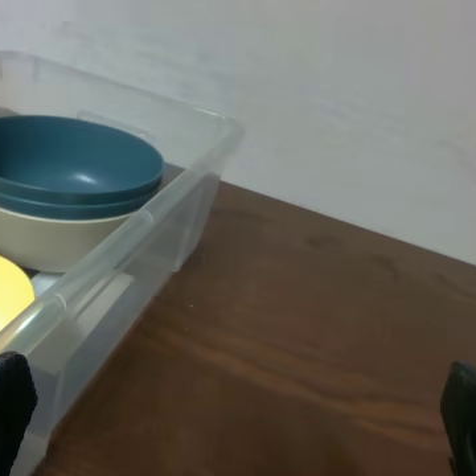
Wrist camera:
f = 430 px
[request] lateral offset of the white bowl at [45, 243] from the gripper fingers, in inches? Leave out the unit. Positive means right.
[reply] -5.5
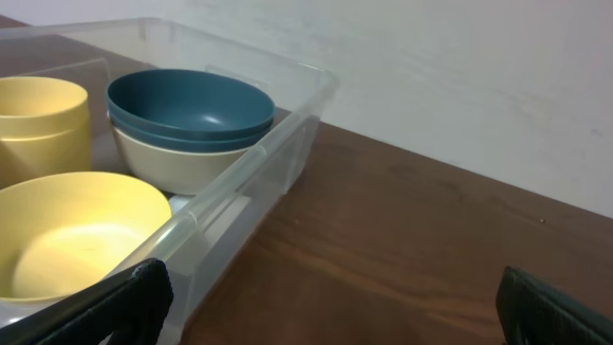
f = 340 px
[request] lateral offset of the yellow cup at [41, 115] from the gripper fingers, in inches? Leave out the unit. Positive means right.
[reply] -8.2
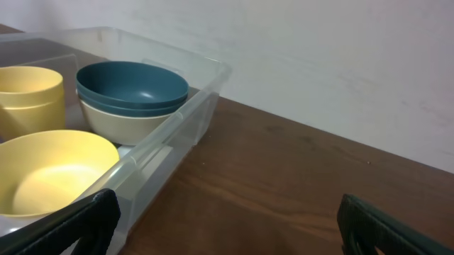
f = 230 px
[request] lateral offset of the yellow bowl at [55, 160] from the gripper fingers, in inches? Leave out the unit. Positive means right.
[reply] -7.7
